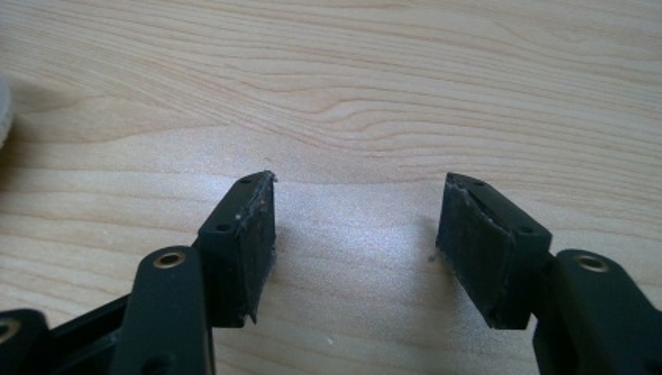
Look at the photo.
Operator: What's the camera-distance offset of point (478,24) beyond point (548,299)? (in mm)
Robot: 98 mm.
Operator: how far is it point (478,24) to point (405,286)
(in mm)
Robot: 133 mm.
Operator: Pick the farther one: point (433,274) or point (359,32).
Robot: Point (359,32).
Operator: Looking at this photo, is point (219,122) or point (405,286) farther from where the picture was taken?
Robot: Point (219,122).
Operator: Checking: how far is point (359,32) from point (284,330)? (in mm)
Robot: 131 mm.
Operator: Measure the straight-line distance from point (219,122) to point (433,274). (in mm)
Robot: 94 mm.
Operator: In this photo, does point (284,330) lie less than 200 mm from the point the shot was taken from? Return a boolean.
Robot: True
